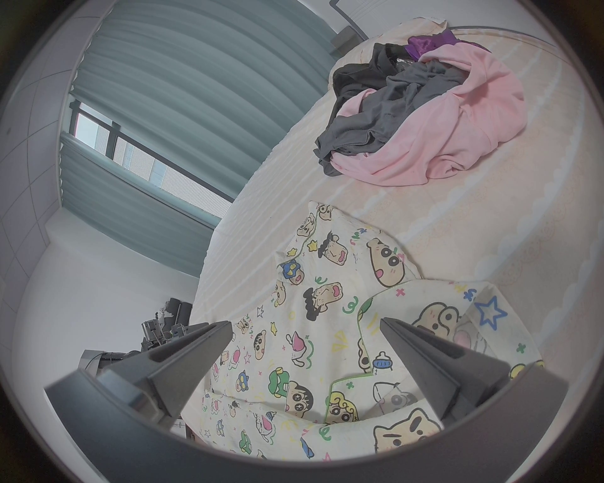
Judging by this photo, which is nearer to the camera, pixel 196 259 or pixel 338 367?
pixel 338 367

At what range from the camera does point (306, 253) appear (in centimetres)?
27.9

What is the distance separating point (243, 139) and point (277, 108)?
1.262 ft

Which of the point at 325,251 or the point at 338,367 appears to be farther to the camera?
the point at 325,251

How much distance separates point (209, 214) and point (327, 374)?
1.984 meters

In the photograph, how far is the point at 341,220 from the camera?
22.0 cm

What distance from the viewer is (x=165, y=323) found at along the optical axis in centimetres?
158.6

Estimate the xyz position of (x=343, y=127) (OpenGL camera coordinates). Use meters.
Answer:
(0.075, 0.207, -0.253)

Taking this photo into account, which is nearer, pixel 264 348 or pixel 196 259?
pixel 264 348

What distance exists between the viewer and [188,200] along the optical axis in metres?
1.604

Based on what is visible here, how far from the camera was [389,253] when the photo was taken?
0.148 meters

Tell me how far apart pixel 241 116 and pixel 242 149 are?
0.290 m

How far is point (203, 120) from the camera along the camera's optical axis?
3.379 ft

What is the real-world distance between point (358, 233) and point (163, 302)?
9.307 feet

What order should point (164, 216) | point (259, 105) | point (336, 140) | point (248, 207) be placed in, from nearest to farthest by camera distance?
1. point (336, 140)
2. point (248, 207)
3. point (259, 105)
4. point (164, 216)

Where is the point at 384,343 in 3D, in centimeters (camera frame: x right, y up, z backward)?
(7.2, -8.9, -11.8)

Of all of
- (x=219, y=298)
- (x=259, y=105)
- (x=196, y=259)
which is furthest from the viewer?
(x=196, y=259)

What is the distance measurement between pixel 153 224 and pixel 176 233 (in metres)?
0.341

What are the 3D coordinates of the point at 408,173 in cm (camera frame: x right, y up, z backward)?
(13.7, 8.7, -17.7)

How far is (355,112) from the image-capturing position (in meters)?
0.250

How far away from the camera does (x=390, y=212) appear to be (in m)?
0.190

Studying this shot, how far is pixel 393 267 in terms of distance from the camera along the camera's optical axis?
0.454ft

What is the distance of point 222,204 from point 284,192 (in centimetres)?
152.2
